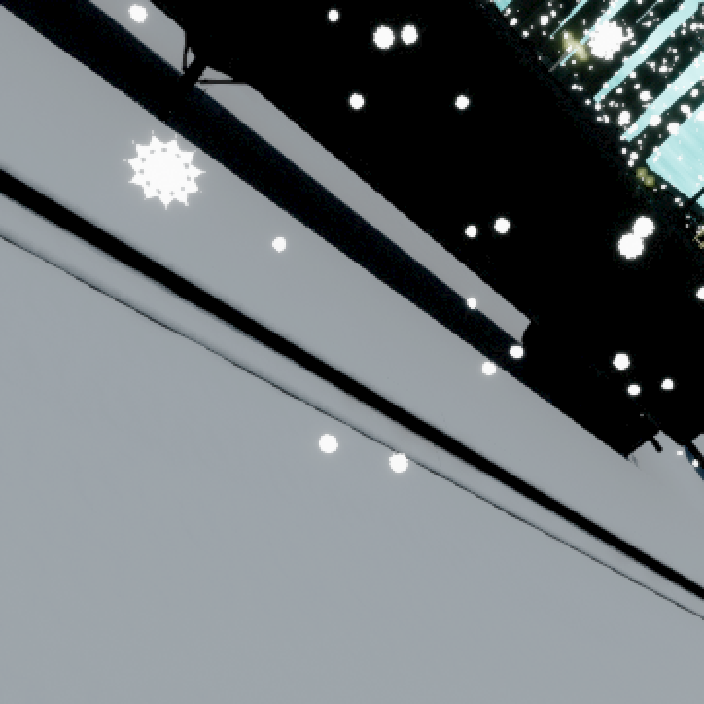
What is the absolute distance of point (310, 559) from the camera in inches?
171

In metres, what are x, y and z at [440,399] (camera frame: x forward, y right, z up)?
(7.21, 1.06, -0.56)

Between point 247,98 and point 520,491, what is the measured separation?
9.45 meters

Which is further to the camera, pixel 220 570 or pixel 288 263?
pixel 288 263

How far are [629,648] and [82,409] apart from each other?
20.3ft

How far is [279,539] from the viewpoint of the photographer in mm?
4255

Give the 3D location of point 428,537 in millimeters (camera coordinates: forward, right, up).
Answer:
(5520, 709, -1654)

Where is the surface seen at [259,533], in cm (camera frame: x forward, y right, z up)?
(418, -58, -119)

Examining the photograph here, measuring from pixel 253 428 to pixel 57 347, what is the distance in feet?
4.84

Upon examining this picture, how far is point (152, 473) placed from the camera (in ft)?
13.0

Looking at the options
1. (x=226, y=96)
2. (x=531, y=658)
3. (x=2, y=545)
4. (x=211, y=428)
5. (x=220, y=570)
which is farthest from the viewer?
(x=226, y=96)

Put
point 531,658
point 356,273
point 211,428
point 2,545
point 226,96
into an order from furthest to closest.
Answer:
point 226,96, point 356,273, point 531,658, point 211,428, point 2,545

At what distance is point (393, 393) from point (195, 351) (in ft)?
6.99

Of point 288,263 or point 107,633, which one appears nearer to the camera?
point 107,633

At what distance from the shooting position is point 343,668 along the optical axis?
3.86 m

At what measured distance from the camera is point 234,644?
11.4 ft

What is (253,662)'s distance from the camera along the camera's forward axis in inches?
137

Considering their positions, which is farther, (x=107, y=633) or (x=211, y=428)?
(x=211, y=428)

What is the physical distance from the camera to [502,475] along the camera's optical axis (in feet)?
23.5

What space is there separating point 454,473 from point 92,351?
381 cm

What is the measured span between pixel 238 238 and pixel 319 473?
271cm

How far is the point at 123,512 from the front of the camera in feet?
11.9

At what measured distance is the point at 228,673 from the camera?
3.35 meters
